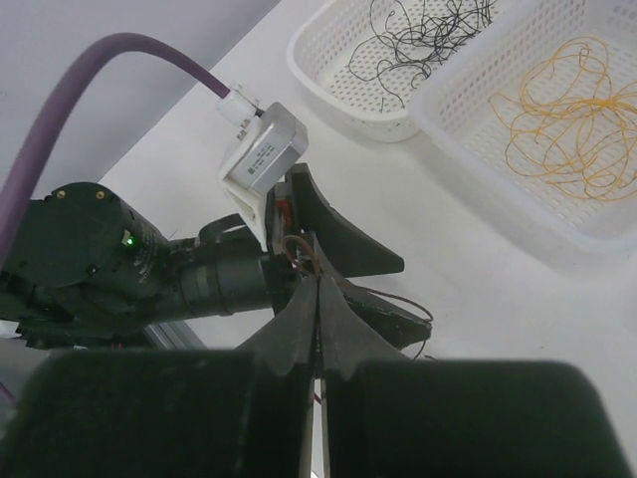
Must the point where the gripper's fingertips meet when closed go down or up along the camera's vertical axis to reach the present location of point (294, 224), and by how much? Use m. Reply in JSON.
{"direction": "up", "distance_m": 0.031}

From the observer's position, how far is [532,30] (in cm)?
47.2

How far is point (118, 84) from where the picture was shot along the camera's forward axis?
0.671m

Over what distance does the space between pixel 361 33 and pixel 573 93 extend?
32.0cm

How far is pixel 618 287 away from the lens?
40.4 cm

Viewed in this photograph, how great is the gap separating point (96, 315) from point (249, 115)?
0.145 metres

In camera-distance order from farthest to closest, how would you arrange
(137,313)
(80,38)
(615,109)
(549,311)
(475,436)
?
(80,38) → (615,109) → (549,311) → (137,313) → (475,436)

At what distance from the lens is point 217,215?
0.572 metres

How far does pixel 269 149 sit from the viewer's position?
19.8 centimetres

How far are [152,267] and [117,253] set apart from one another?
0.097ft

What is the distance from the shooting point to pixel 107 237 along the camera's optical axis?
18.3cm

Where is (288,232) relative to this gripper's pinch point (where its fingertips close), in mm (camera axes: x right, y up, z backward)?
(-19, 25, -98)

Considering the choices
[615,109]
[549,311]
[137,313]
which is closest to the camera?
[137,313]

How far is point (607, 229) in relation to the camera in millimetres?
425

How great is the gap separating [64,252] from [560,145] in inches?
20.54

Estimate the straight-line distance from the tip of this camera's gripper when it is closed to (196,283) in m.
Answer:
0.117

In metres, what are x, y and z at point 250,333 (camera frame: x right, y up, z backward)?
(-0.088, -0.113, -0.492)

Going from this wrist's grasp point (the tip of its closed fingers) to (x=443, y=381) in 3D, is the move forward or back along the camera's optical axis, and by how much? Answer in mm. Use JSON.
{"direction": "back", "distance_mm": 117}

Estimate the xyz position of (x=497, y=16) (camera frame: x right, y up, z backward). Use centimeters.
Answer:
(26.2, 33.6, -56.7)

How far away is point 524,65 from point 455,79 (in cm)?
12.8

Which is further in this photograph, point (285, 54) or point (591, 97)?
point (285, 54)

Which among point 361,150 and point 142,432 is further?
point 361,150

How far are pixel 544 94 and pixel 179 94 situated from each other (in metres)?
0.634

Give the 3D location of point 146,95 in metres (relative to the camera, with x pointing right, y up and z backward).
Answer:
(-0.321, 0.276, -0.716)

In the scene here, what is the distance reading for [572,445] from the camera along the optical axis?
2.9 cm

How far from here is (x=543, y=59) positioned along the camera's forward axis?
51.0cm

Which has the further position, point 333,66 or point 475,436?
point 333,66
